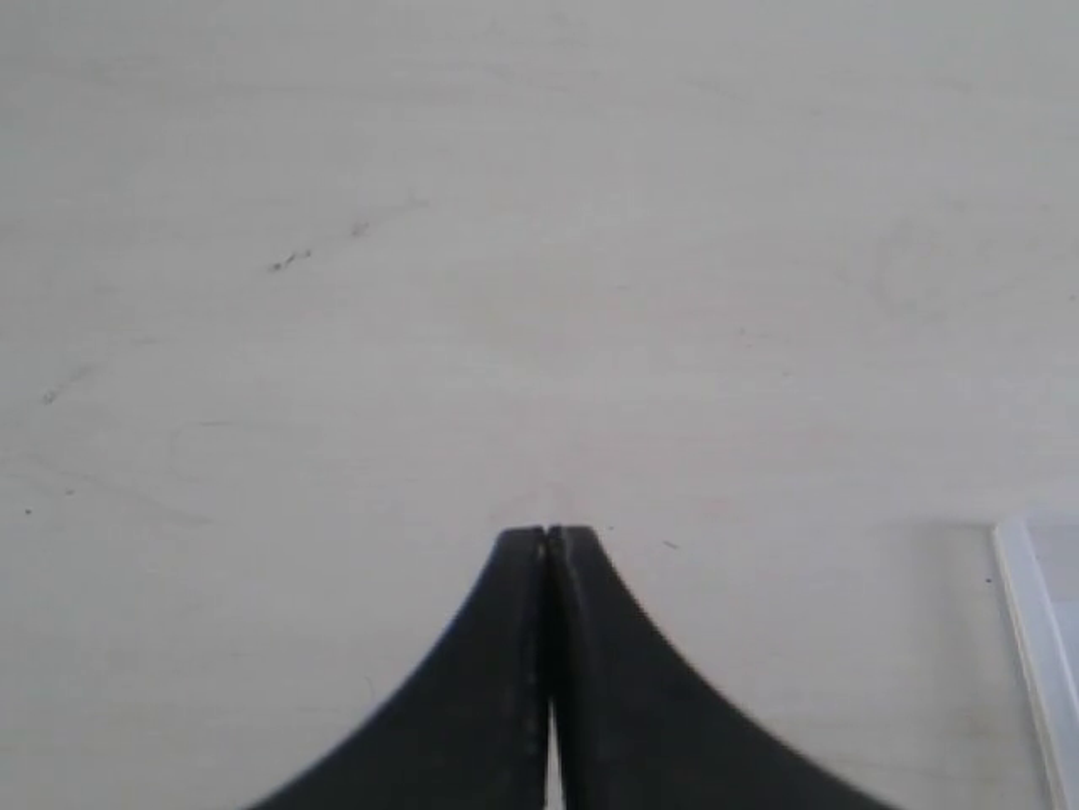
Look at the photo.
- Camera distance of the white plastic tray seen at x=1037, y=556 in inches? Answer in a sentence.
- The estimated depth of the white plastic tray seen at x=1037, y=556 from the camera is 9.6 in.
